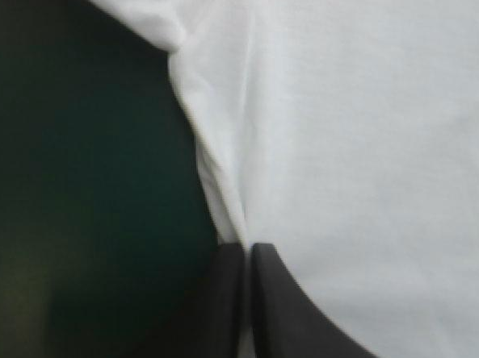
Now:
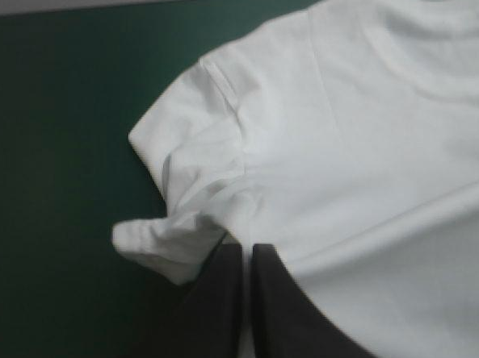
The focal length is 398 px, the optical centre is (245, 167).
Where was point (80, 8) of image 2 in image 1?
out of view
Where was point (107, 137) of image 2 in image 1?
out of view
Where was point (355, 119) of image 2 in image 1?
out of view
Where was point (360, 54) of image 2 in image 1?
out of view
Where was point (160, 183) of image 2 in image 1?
out of view
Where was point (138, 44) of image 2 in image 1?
out of view
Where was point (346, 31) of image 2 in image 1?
out of view
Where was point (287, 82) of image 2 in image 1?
out of view
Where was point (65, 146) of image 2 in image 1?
out of view
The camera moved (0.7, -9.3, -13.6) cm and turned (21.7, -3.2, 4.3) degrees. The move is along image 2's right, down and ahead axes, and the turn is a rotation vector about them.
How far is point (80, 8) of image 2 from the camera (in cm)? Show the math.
Match in image 1: out of view, so can't triangulate
Estimated depth ≈ 40.1 cm
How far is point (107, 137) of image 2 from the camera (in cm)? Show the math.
Match in image 1: out of view, so can't triangulate
Estimated depth ≈ 33.8 cm
